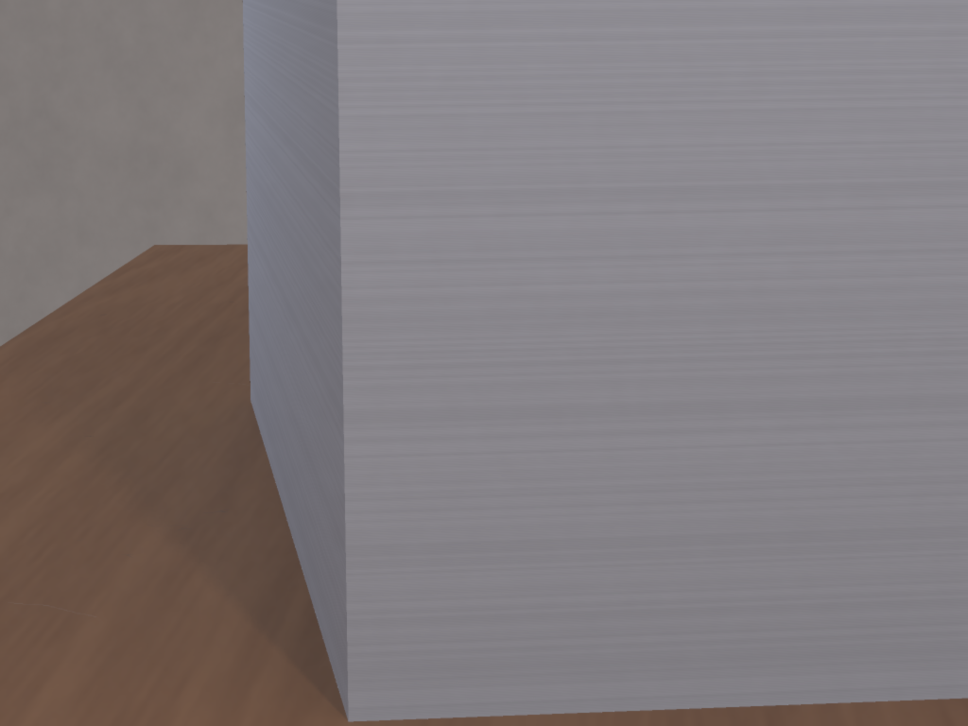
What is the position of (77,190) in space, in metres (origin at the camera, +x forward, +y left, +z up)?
(3.885, 0.502, 0.213)

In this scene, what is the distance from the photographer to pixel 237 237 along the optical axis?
150.21 inches

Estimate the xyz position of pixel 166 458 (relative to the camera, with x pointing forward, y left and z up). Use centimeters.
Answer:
(63.0, 6.3, -1.9)

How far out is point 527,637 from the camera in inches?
16.41

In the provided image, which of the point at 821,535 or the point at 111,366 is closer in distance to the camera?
the point at 821,535

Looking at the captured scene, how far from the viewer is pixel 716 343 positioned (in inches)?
16.32

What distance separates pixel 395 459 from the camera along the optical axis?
41.2 centimetres

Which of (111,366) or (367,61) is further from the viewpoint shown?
(111,366)

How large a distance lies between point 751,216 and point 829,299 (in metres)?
0.015

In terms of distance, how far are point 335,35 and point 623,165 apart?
0.041m

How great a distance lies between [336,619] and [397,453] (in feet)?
0.114

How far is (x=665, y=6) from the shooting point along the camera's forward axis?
0.408 metres

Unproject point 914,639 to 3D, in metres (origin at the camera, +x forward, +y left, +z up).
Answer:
(0.423, -0.058, -0.037)

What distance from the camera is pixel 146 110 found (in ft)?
12.589

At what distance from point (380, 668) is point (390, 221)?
2.33 inches

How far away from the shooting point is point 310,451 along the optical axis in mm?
485

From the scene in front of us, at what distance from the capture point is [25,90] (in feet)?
12.772

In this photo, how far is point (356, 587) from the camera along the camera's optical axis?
0.413 metres

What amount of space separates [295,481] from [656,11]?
0.491ft

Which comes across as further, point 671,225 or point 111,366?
point 111,366

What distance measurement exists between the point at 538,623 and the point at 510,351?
0.037 m
